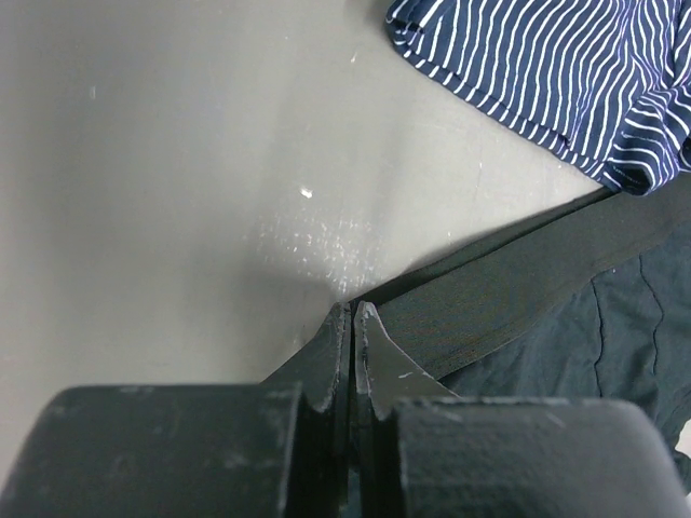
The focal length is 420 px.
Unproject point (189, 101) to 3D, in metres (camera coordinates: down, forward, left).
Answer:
(-0.047, 0.124, 0.048)

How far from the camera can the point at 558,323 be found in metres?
0.219

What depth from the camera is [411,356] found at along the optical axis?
176 mm

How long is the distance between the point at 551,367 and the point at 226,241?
0.176 meters

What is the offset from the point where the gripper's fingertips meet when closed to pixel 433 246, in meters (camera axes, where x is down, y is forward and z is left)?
(-0.025, 0.027, -0.034)

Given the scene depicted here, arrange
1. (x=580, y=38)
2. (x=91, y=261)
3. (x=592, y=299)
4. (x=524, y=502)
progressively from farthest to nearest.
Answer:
(x=592, y=299) > (x=580, y=38) > (x=91, y=261) > (x=524, y=502)

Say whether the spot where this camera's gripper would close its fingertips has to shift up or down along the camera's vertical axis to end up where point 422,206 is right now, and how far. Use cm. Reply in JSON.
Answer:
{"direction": "up", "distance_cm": 4.1}

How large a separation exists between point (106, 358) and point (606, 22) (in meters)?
0.245

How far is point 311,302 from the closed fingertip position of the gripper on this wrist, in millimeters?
17

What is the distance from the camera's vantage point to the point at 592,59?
0.637ft

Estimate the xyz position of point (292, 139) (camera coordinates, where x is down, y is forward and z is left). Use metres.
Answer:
(-0.040, 0.141, 0.020)

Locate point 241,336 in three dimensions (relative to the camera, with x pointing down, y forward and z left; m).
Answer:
(0.026, 0.145, 0.038)

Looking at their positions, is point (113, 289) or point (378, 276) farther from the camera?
point (378, 276)

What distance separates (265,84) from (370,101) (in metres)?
0.039

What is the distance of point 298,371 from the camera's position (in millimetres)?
87

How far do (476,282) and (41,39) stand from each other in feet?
0.558

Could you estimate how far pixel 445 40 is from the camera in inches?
6.12

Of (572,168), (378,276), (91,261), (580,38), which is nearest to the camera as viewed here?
(91,261)

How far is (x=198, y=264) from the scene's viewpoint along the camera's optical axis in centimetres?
13.4

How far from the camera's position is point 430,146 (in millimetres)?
167

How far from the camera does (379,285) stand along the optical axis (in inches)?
6.60

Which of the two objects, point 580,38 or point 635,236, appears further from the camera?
point 635,236

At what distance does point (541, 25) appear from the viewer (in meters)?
0.177

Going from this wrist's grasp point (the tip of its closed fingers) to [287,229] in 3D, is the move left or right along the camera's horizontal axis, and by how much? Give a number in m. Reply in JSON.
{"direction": "left", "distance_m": 0.023}

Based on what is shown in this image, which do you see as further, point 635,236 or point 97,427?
point 635,236

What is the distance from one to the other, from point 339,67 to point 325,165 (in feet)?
0.110

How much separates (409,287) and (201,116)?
10.0 centimetres
